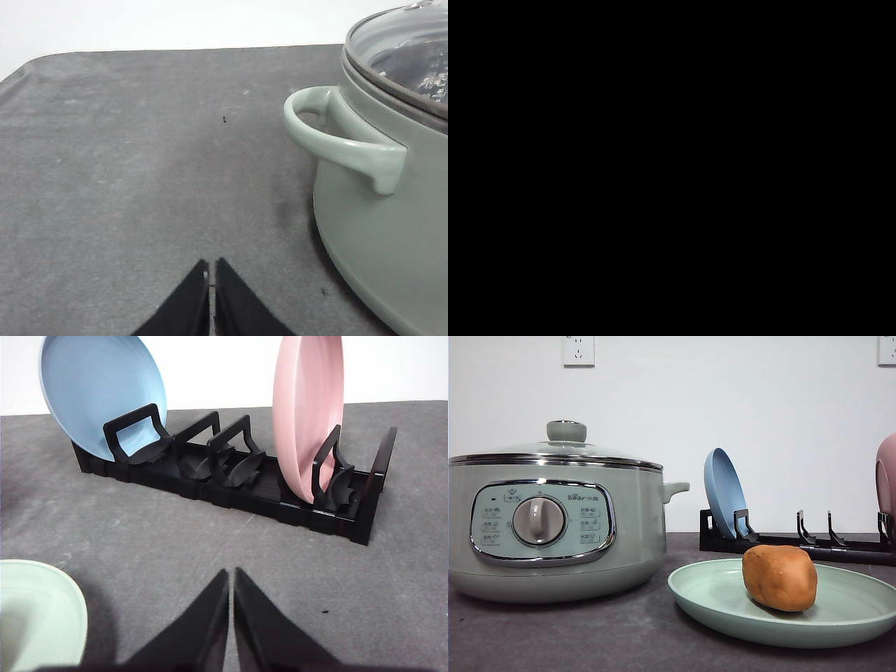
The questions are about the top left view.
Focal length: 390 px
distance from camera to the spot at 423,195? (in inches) Depth: 6.5 inches.
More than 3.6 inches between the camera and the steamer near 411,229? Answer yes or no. Yes
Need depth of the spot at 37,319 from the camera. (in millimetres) Depth: 246 millimetres.
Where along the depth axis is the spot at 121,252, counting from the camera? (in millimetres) I'd estimate 293 millimetres.
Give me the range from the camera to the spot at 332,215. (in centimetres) Depth: 23.5 centimetres.
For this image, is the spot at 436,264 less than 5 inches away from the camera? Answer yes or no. No
